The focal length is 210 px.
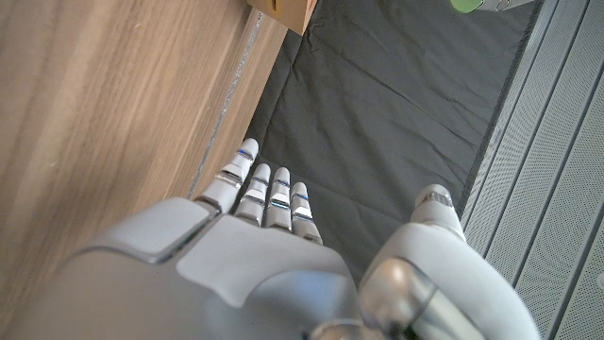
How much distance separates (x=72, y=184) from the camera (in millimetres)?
148

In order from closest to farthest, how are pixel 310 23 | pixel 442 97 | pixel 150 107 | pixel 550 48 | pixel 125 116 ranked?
pixel 125 116, pixel 150 107, pixel 310 23, pixel 442 97, pixel 550 48

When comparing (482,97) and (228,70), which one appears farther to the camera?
(482,97)

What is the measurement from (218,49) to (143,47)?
124 mm

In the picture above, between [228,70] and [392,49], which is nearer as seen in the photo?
[228,70]

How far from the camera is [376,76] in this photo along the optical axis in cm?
73.0

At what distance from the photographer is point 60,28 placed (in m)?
0.108

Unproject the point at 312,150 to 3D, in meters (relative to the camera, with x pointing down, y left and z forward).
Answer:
(-0.083, -0.024, 0.705)

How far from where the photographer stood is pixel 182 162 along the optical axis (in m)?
0.293

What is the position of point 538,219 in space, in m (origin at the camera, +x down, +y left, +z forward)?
(0.222, -1.328, 1.197)

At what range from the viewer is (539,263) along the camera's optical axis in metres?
1.137

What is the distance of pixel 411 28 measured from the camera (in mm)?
752

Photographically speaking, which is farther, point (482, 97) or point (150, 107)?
point (482, 97)

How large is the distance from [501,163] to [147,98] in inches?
77.54

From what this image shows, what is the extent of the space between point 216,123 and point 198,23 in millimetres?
160

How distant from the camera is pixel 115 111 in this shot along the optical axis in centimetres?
15.9

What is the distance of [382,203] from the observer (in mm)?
756

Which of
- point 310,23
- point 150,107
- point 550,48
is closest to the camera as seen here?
point 150,107

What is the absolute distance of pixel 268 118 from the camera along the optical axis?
67.2 cm

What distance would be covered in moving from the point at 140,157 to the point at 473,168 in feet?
3.339

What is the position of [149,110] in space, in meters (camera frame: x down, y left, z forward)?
(-0.057, 0.145, 0.194)

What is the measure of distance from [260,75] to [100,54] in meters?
0.407

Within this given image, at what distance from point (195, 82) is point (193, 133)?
0.069m
